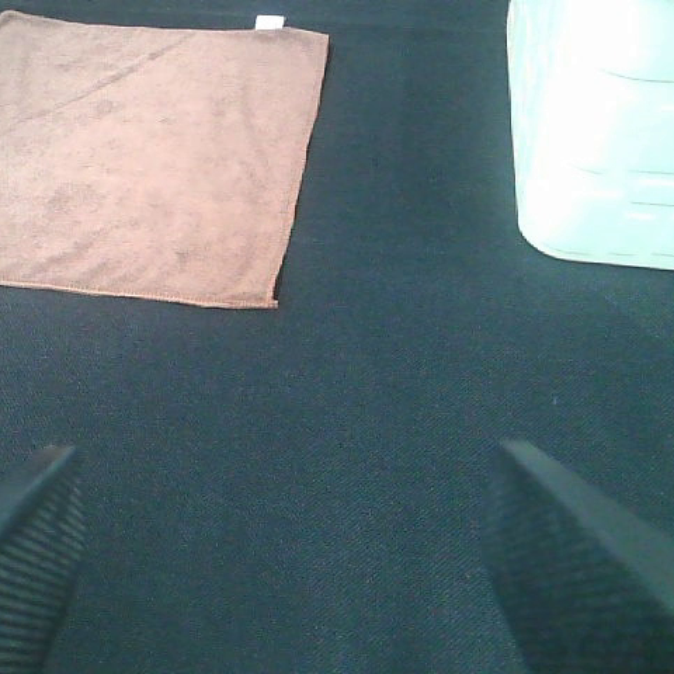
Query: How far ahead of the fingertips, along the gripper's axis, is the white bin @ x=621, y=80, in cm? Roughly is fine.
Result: 27
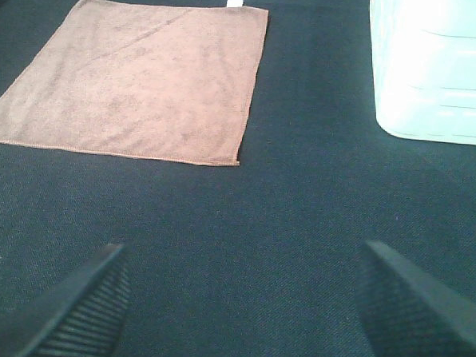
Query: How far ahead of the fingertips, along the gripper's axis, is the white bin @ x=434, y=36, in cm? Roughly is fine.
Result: 27
